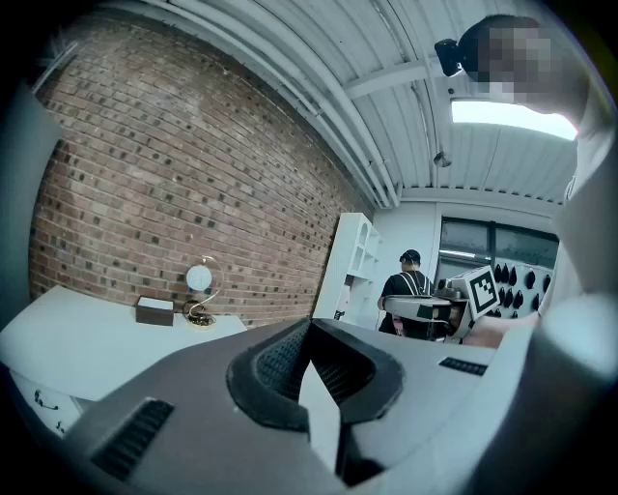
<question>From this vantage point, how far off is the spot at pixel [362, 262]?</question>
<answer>Around 1.60 m.</answer>
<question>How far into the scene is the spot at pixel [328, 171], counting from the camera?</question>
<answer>Around 1.50 m.</answer>
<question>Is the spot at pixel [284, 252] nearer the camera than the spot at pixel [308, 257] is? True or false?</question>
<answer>True.</answer>
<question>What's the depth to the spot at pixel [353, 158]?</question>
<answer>Around 1.58 m.</answer>
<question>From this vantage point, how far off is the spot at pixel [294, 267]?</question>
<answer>Around 1.32 m.</answer>
